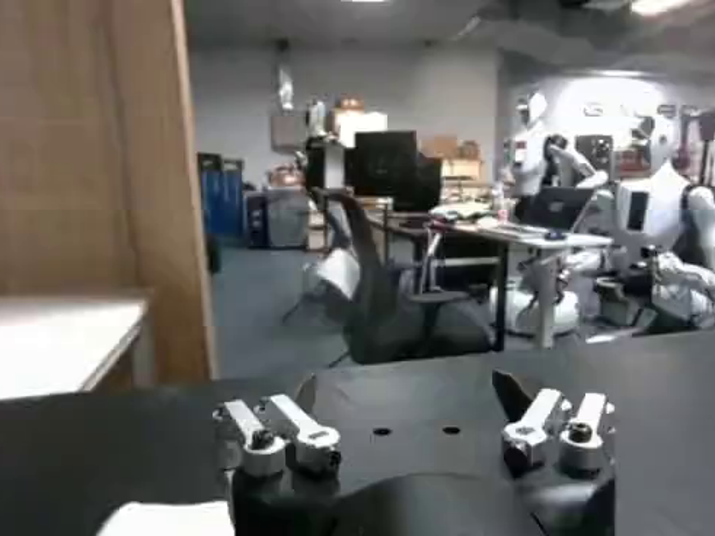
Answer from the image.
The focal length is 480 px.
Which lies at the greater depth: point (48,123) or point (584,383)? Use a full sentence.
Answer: Checking point (48,123) against point (584,383), the farther from the camera turns out to be point (48,123).
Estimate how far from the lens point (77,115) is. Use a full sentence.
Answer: Looking through the camera, point (77,115) is about 127.2cm away.
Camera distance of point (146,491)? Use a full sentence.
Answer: The distance from the camera to point (146,491) comes out to 42.5cm.
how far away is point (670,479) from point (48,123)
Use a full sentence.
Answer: Taking depth into account, point (48,123) and point (670,479) are 145.8cm apart.
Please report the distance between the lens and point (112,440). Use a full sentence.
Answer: From where the picture was taken, point (112,440) is about 50.7cm away.
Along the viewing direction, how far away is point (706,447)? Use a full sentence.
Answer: From the viewpoint of this photo, point (706,447) is 44.6cm away.
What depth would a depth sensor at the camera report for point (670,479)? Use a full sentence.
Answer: Point (670,479) has a depth from the camera of 40.5cm.
